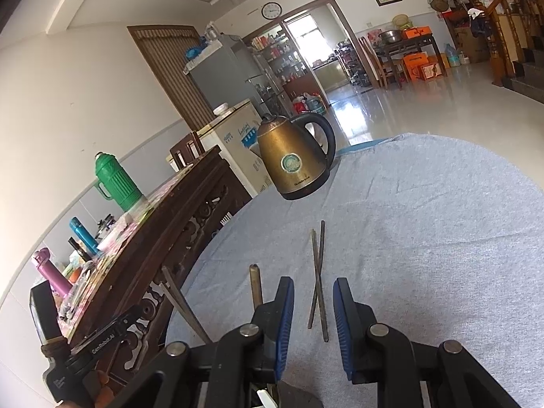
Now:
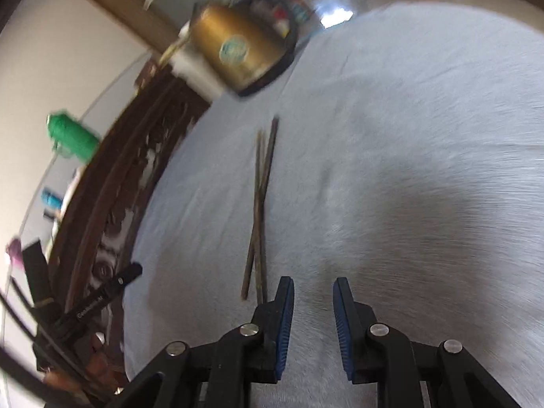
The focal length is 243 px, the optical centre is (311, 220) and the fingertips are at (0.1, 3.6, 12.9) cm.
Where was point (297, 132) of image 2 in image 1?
[339, 235]
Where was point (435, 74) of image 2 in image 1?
[427, 201]
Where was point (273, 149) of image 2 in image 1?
[324, 244]
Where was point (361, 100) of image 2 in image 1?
[381, 218]
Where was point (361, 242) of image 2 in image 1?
[382, 295]
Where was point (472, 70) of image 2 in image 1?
[449, 197]
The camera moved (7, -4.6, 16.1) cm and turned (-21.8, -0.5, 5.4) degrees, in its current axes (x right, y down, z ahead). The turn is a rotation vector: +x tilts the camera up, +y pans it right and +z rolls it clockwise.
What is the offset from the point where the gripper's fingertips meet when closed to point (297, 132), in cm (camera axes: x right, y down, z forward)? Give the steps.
In image 1: (339, 235)
Lens distortion: small
With the camera's turn undone = (339, 235) rotated by (21.8, 0.5, -5.4) degrees = (340, 137)
Shift in x = 340 - 297 = 43 px
Pixels from centre = 340 - 311 = 29 px
Depth = (focal length * move right - pixels from centre * move ahead) / shift = (243 * 7 - 29 * 16.1) / 43 = (1701 - 466.9) / 43 = 1234.1 / 43 = 28.7 cm
Right of the camera ~ -1.7 cm
Down from the camera ~ -10.9 cm
From the fingertips = (right, down, depth) - fingertips = (-1.7, -10.9, 28.7) - (0.1, 3.6, 12.9) = (-1.8, -14.5, 15.8) cm
Would closing now pinch that exact spot? no
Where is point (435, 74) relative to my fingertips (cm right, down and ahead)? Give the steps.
In image 1: (427, 201)
Lens distortion: too large to triangulate
Estimated depth ~ 20.5 cm
Right of the camera ~ 13.6 cm
Down from the camera ~ -15.9 cm
From the fingertips = (right, down, depth) - fingertips = (13.6, -15.9, 20.5) - (0.1, 3.6, 12.9) = (13.5, -19.5, 7.6) cm
Would closing now pinch that exact spot? no
